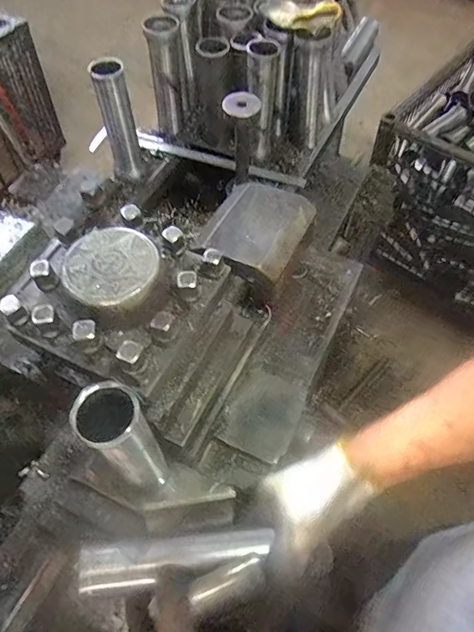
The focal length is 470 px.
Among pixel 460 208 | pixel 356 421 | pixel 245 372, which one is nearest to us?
pixel 245 372

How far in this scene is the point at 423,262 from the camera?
4.878ft

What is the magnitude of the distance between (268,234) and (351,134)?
1.92m

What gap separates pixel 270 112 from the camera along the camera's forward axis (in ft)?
2.48

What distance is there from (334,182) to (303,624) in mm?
1062

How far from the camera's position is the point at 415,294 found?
159.1 centimetres

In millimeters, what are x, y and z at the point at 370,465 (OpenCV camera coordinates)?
(114, 127, 397)

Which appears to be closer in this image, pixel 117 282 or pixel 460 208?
pixel 117 282

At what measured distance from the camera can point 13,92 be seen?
1683 mm

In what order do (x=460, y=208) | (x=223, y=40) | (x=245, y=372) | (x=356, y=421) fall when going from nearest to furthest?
1. (x=245, y=372)
2. (x=223, y=40)
3. (x=460, y=208)
4. (x=356, y=421)

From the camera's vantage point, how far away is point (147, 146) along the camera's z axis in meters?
0.84

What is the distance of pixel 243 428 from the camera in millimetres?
522

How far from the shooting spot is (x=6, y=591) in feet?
1.56

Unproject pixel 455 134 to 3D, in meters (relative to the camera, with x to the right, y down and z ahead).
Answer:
(0.647, -0.537, 1.385)

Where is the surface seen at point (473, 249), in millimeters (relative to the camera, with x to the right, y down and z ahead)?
(682, -193, 1345)

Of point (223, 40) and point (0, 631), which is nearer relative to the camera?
point (0, 631)

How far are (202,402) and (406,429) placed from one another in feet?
0.66

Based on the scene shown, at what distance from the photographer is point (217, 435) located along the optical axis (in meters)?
0.51

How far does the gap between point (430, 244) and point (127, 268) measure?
4.086 feet

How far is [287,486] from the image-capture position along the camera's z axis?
42.0 centimetres

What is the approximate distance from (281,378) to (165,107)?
54.5 centimetres

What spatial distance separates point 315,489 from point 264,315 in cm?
25.8

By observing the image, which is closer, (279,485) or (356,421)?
(279,485)
